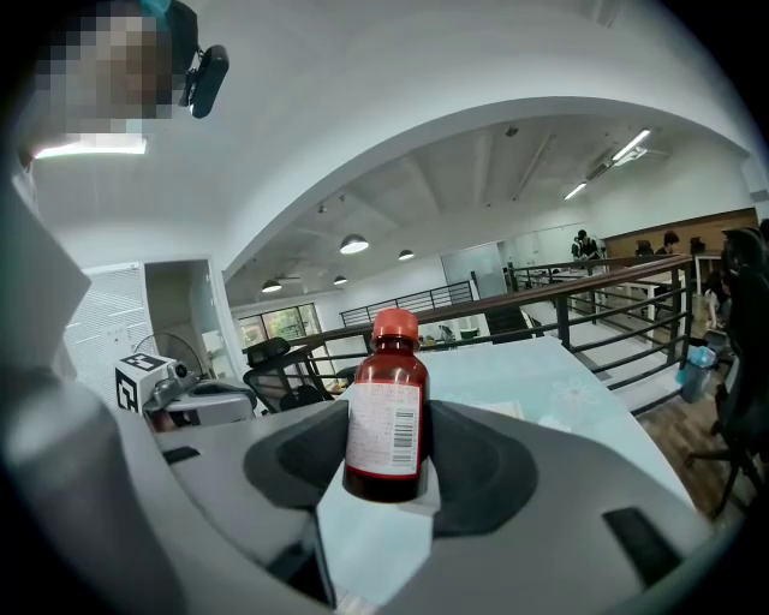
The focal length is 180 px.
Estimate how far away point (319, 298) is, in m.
7.521
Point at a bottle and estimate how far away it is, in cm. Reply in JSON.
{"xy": [388, 402], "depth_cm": 8.0}
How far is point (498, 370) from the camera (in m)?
0.654
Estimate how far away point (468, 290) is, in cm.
627.1
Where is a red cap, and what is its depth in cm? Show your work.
Location: (393, 321)
Opposite edges: (375, 322), (417, 325)
Size in the image = sqrt((417 - 375)^2 + (325 - 322)^2) = 42 px
Physical size ≈ 2.5 cm
Depth = focal length * physical size / size in the image = 180 * 2.5 / 42 = 10.7 cm
